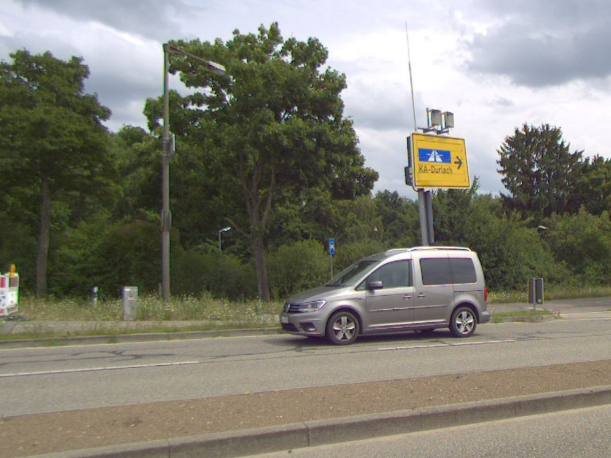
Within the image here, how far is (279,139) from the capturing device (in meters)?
26.2

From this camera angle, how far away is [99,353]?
10.4 metres

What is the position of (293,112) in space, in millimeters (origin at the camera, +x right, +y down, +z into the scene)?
(-340, -4349, 24224)

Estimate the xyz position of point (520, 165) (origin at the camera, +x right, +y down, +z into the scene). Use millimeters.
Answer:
(22771, -6592, 61776)

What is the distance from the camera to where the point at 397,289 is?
11.7 meters

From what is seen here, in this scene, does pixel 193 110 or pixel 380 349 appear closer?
pixel 380 349

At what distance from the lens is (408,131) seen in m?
15.7

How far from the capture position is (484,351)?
356 inches

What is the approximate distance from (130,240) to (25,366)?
23.4 meters

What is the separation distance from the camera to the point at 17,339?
12538 millimetres

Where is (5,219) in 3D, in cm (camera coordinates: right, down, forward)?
(-1871, -53, 4316)

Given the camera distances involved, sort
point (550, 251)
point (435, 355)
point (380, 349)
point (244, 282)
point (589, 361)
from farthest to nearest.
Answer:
point (550, 251)
point (244, 282)
point (380, 349)
point (435, 355)
point (589, 361)

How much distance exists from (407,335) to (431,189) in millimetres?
19412

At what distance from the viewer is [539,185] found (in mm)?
59653

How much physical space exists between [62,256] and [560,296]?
2483cm

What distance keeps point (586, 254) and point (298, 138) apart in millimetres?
19413

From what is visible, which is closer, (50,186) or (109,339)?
(109,339)

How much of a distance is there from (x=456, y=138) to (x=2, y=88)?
23405 millimetres

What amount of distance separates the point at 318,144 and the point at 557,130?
4704 centimetres

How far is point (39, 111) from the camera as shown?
1180 inches

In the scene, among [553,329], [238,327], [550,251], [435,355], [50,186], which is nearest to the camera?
[435,355]

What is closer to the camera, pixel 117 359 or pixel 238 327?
pixel 117 359

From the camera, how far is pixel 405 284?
11.8 meters
